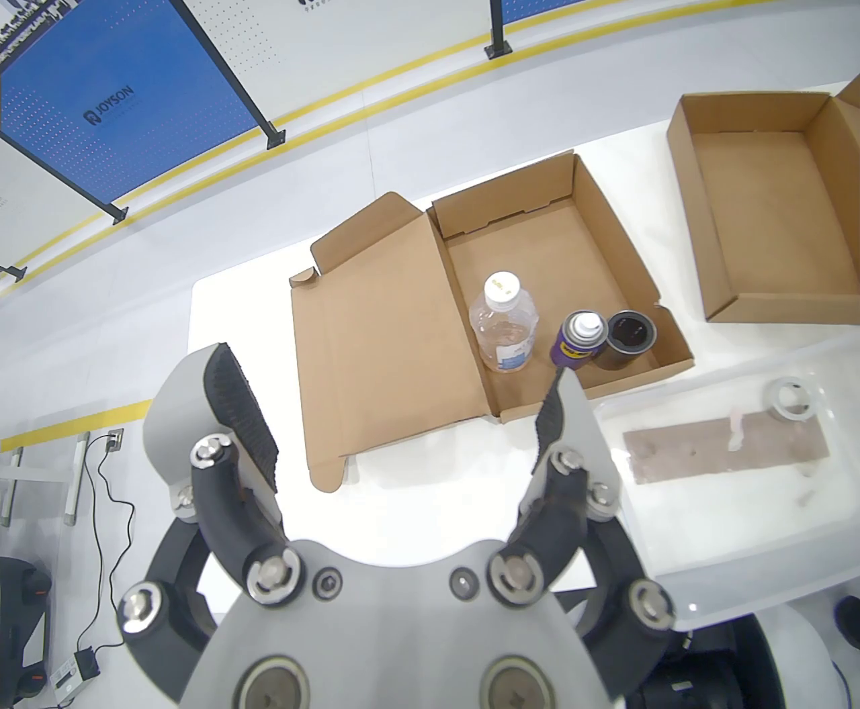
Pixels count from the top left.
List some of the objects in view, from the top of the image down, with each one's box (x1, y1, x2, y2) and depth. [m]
- open cardboard box: [291, 153, 693, 491], 0.447 m
- clear plastic bottle: [470, 271, 539, 373], 0.298 m
- black open can: [593, 310, 657, 370], 0.349 m
- purple spray can: [550, 310, 608, 369], 0.321 m

